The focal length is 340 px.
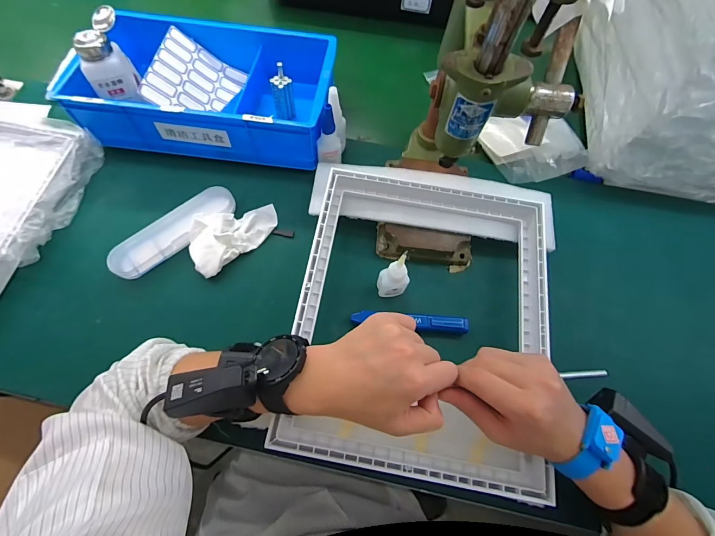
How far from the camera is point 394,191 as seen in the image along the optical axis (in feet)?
1.462

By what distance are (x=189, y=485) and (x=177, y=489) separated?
0.013m

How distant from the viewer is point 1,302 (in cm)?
43.0

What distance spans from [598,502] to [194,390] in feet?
1.192

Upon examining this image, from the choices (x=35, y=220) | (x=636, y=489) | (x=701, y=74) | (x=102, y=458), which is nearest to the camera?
(x=102, y=458)

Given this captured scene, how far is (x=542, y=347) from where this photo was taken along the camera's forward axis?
14.69 inches

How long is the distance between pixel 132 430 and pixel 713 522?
0.515 metres

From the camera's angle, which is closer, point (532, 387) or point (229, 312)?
point (532, 387)

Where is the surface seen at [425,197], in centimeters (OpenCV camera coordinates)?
(9.0, -9.2, 44.6)

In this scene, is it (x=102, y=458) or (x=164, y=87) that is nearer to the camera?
(x=102, y=458)

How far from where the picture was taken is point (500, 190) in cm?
46.1

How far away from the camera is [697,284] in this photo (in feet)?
1.531

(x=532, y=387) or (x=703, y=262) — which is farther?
(x=703, y=262)

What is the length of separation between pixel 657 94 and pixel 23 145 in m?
0.831

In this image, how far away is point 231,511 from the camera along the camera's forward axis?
478mm

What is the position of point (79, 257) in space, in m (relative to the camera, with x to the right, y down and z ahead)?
(-0.374, -0.015, 0.452)

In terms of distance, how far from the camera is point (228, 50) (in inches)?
20.99

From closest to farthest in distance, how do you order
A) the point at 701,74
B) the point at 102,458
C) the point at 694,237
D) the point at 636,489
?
the point at 102,458 < the point at 636,489 < the point at 701,74 < the point at 694,237

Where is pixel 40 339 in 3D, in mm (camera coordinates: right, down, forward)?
(-393, 88, 418)

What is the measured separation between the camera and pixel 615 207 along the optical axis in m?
0.507

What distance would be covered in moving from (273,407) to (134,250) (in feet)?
1.006

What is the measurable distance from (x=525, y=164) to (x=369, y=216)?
23.5 centimetres

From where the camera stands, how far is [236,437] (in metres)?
0.361
